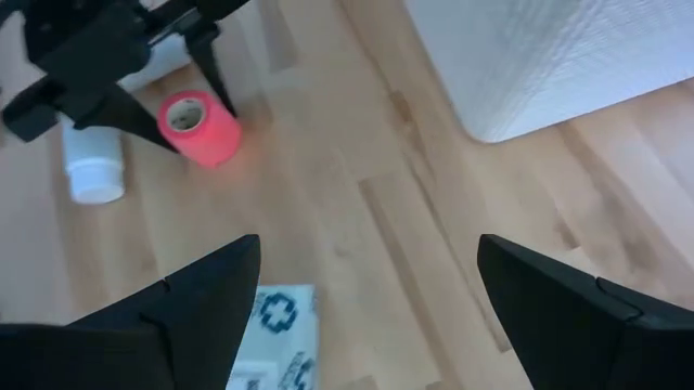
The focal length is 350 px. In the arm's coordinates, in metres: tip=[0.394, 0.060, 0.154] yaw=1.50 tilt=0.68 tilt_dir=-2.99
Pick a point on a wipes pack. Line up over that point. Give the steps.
Wipes pack: at (278, 341)
Where the gripper would land: (397, 284)
Gap right in the image: about -0.068 m
Gap up in the image: about -0.036 m
Image right, in the arm's axes = (cos(yaw), sin(yaw)) = (cos(1.50), sin(1.50)) = (0.071, 0.997)
Image up, in the arm's axes = (-sin(yaw), cos(yaw)) = (-0.997, 0.071)
Move = gap right * image right + gap up * image up = -0.068 * (0.071, 0.997) + (-0.036) * (-0.997, 0.071) = (0.031, -0.070) m
Goal = tip + move = (0.394, 0.060) + (0.031, -0.070) = (0.425, -0.010) m
Length of the move = sqrt(0.031^2 + (-0.070)^2) = 0.077 m
Lined up before moving (within 0.02 m)? 0.077 >= 0.02, so no
